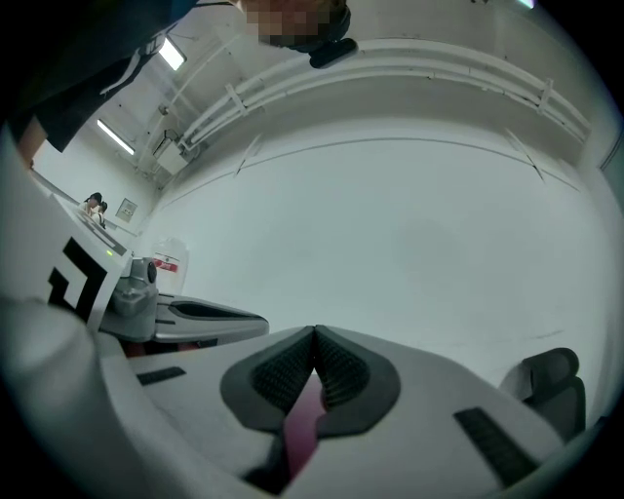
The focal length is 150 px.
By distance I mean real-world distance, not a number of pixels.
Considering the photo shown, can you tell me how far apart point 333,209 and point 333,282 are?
1.092 ft

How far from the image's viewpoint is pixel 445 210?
1.549 feet

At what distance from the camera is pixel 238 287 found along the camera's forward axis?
0.669m

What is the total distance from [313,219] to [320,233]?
85 mm

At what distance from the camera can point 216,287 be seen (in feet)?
2.381

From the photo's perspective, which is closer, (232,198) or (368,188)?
(368,188)

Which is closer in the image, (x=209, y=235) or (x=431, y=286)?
(x=431, y=286)

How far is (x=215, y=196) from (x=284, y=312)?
1.230 m

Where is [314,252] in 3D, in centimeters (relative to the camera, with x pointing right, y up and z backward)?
(0.7, -0.7, -60.3)

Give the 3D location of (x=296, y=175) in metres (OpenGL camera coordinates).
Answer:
(-0.098, 0.465, -0.846)

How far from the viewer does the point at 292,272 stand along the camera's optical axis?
0.602 m

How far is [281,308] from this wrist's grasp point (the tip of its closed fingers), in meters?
0.496

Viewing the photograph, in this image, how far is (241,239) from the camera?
0.794 metres

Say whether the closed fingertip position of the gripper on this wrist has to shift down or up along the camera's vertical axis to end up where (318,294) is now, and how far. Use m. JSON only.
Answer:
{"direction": "down", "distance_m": 0.108}

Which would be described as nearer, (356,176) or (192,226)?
(356,176)

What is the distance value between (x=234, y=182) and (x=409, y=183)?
1280 mm

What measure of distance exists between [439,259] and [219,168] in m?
2.163

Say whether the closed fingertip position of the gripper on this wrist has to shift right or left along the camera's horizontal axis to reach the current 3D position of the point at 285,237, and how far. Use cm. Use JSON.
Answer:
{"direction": "left", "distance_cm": 12.3}

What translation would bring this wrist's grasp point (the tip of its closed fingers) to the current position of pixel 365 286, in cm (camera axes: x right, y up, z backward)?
(18.8, -6.8, -38.0)

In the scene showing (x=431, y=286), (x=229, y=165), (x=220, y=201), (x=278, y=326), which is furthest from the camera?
(x=229, y=165)

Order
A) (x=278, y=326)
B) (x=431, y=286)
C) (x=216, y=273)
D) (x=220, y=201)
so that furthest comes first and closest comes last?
(x=220, y=201) > (x=216, y=273) > (x=278, y=326) > (x=431, y=286)

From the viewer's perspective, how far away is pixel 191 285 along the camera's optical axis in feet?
2.704

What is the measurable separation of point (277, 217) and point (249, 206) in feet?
0.952

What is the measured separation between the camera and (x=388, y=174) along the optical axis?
0.630 m

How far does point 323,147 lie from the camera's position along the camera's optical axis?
2.903 feet

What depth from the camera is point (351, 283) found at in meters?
0.507

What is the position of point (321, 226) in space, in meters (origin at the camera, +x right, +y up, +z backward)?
(0.037, 0.108, -0.641)
